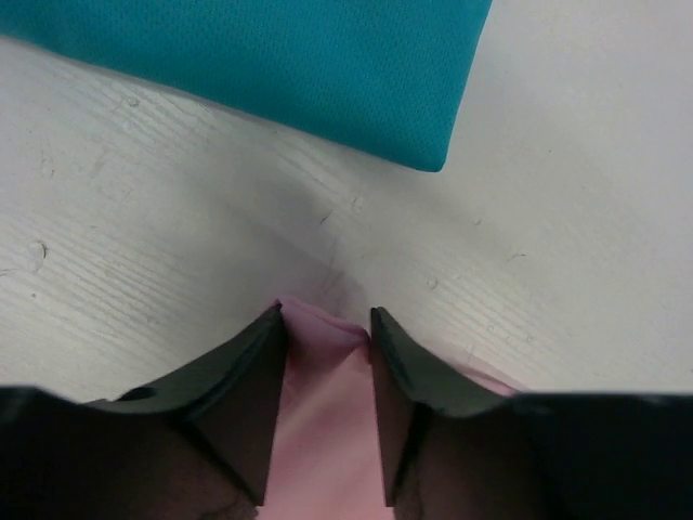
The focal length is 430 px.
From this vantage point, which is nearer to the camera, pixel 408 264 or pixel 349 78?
pixel 349 78

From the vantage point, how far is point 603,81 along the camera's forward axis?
0.163 meters

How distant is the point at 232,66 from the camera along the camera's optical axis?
4.25 inches

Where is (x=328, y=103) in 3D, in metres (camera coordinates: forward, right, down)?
(0.117, -0.004, -0.044)

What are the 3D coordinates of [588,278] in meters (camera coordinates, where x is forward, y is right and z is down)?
(0.184, 0.106, 0.006)

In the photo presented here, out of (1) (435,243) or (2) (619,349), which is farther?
(2) (619,349)

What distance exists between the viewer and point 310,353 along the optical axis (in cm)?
15.3

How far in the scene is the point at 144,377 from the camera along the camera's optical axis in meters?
0.149

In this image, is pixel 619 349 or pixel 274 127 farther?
pixel 619 349

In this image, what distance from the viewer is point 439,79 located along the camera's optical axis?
12.1cm

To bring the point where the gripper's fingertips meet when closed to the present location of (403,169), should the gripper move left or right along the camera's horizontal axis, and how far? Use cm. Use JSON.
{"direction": "right", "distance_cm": 2.6}

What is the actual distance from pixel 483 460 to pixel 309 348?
0.114m

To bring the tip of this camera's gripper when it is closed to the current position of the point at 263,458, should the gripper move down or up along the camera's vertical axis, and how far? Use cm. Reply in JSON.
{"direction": "down", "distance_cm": 3.3}

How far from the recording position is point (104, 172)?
0.429ft

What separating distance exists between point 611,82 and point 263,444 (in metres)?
0.180

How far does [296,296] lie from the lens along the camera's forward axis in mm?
155

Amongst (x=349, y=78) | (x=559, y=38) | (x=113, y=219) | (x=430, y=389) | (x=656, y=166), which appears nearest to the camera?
(x=430, y=389)

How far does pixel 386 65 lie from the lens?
11.5 centimetres

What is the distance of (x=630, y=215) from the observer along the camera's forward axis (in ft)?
0.595

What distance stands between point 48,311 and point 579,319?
20.8 centimetres

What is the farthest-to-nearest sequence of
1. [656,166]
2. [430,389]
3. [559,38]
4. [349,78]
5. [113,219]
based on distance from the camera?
1. [656,166]
2. [559,38]
3. [113,219]
4. [349,78]
5. [430,389]

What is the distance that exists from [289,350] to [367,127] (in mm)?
81

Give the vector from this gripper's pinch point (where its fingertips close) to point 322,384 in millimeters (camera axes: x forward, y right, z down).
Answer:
(10, -3, 28)

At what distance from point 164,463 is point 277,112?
0.310 feet

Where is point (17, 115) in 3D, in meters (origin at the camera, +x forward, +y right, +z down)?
(0.122, -0.095, -0.043)

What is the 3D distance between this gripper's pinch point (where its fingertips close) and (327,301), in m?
0.010
